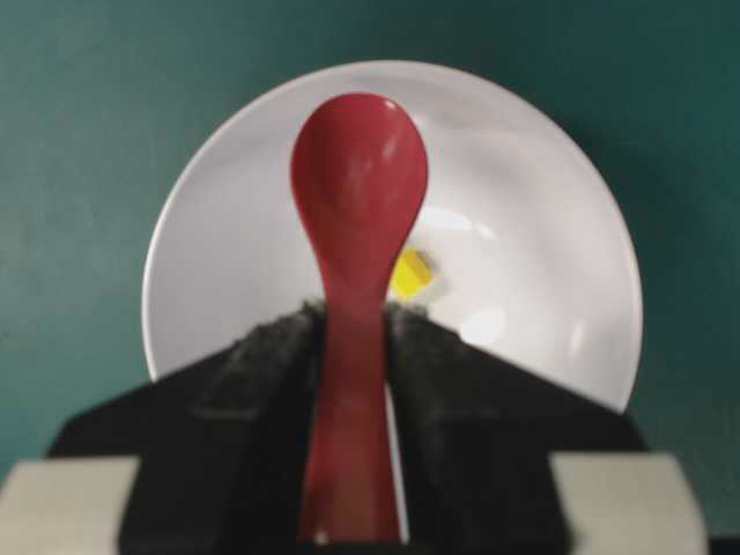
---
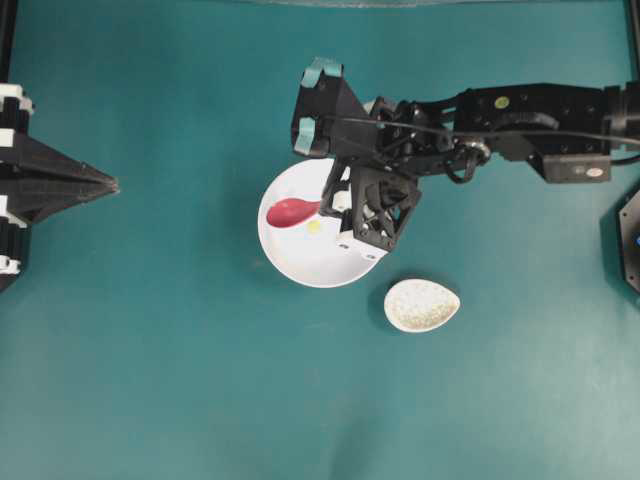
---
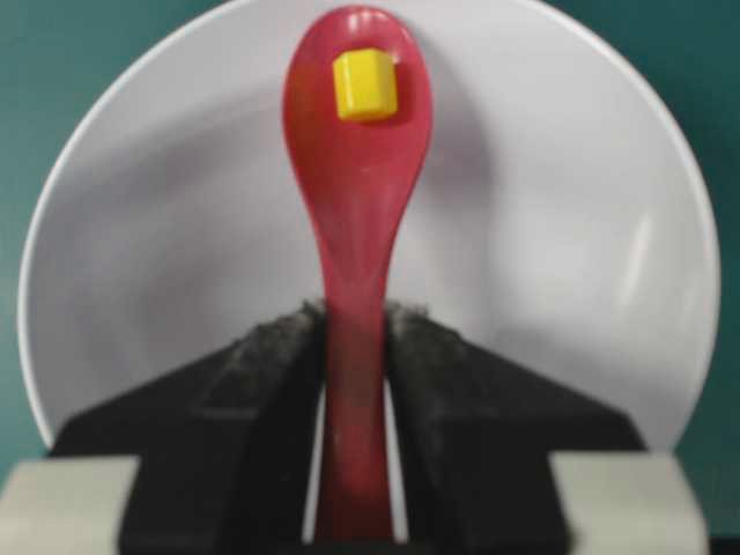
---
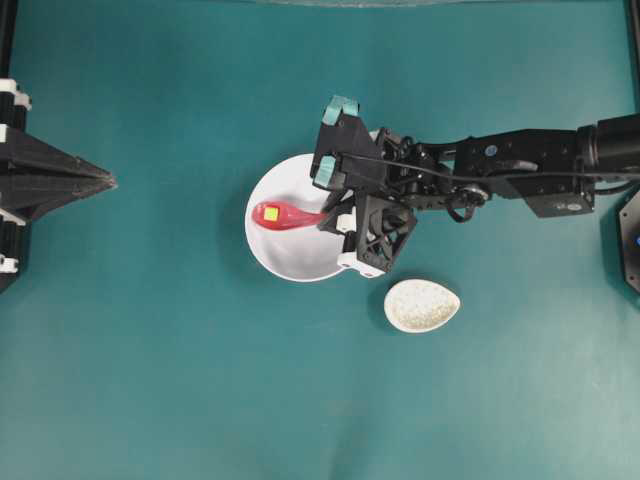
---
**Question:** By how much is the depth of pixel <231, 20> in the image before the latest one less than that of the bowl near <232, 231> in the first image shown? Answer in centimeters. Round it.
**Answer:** 8 cm

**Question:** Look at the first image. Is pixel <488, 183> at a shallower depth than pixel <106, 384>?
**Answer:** yes

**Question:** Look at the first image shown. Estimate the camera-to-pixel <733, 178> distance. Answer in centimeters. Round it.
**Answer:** 28 cm

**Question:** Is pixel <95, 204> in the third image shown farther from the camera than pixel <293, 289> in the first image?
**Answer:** no

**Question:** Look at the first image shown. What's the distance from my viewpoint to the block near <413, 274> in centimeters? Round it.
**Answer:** 28 cm

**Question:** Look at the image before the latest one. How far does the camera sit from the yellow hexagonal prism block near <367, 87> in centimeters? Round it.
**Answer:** 18 cm

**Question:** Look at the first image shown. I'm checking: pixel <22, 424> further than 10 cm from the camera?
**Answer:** yes

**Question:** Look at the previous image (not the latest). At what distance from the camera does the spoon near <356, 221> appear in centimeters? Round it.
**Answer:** 17 cm

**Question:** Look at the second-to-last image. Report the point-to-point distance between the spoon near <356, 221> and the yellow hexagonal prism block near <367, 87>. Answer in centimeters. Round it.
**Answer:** 3 cm

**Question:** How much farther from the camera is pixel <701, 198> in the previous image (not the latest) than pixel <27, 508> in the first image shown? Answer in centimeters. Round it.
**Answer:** 9 cm

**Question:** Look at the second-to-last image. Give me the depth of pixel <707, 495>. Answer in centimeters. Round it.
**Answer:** 22 cm

